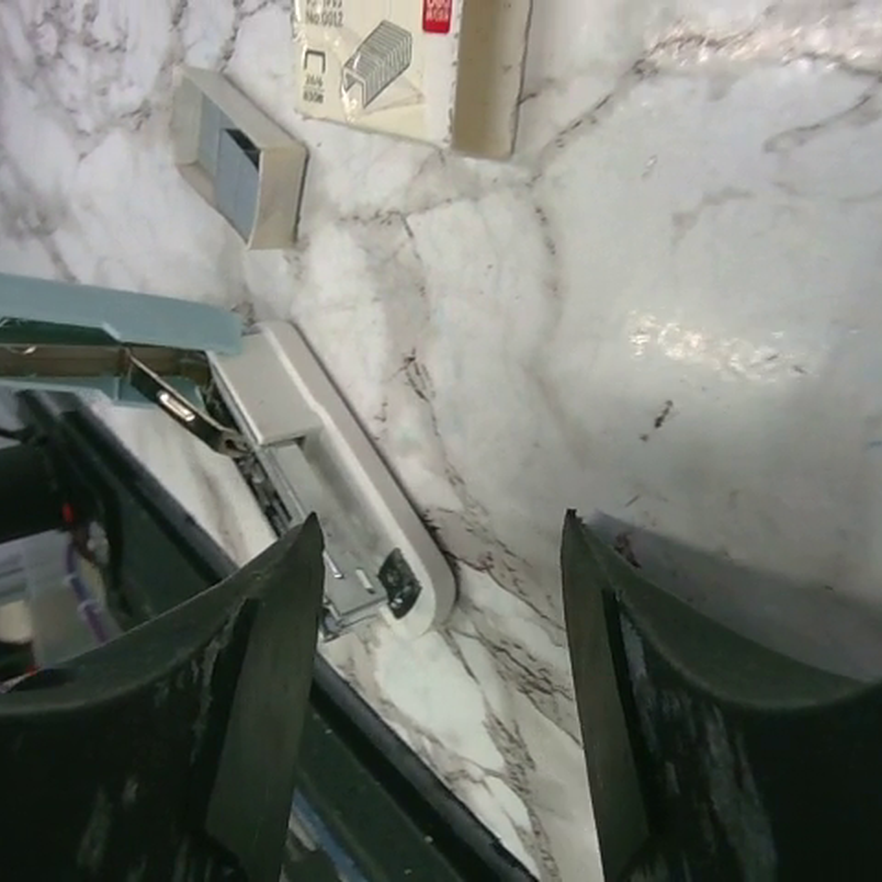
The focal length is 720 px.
You're trying to reach the stapler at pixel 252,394. Move left or right?
=> Left
what's the forward distance to the stapler from the fingertips along the gripper's pointing direction
Roughly is fine.
=> 56 millimetres
is it lined up with the small box at pixel 427,72 within 50 millimetres or not
Return a boolean.
=> False
distance camera the small box at pixel 427,72
Roughly is fine.
=> 129 millimetres
